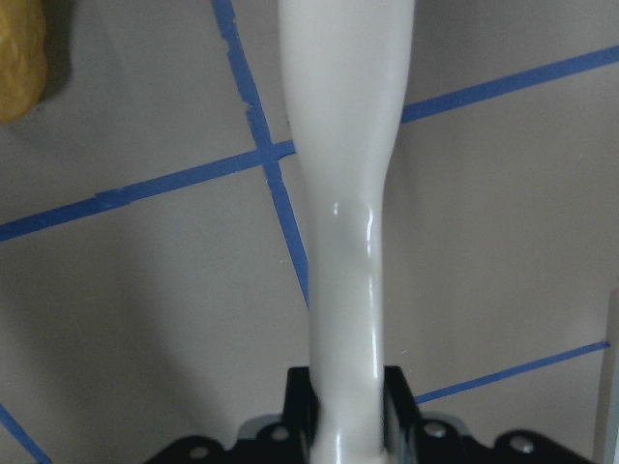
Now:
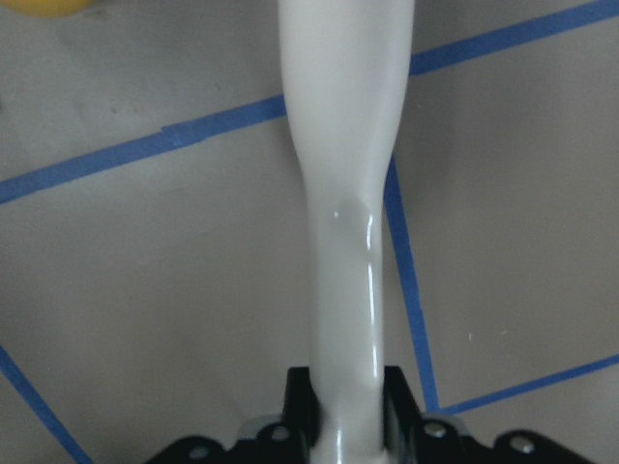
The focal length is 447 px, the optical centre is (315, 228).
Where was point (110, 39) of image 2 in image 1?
[47, 127]
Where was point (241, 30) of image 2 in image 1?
[156, 119]
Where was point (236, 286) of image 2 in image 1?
[166, 318]
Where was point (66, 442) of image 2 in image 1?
[26, 444]
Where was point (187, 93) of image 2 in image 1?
[114, 167]
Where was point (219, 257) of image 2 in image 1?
[149, 295]
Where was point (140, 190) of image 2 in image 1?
[79, 243]
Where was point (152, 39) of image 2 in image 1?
[82, 127]
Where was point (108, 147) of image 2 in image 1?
[50, 209]
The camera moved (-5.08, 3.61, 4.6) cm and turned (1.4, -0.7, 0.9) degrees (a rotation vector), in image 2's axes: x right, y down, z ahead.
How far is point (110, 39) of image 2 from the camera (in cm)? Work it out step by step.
Match in image 1: (47, 127)
Lens distortion: small
Without the rotation = (47, 127) rotated by (-1.4, 0.7, -0.9) degrees = (54, 143)
Disparity in y = 143 - 39 = 104 px
Pixels from centre = 143 - 228 = -85 px
Depth = (focal length × move down - pixels from centre × move ahead) / disparity = (447 × 3.61 - (-85) × 4.6) / 104 = (1613.67 - (-391)) / 104 = 2004.67 / 104 = 19.3 cm
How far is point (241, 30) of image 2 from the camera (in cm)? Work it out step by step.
Match in image 1: (156, 119)
Lens distortion: small
Without the rotation = (156, 119) rotated by (-1.4, 0.7, -0.9) degrees = (161, 133)
Disparity in y = 133 - 30 = 103 px
Pixels from centre = 133 - 228 = -95 px
Depth = (focal length × move down - pixels from centre × move ahead) / disparity = (447 × 3.61 - (-95) × 4.6) / 103 = (1613.67 - (-437)) / 103 = 2050.67 / 103 = 19.9 cm
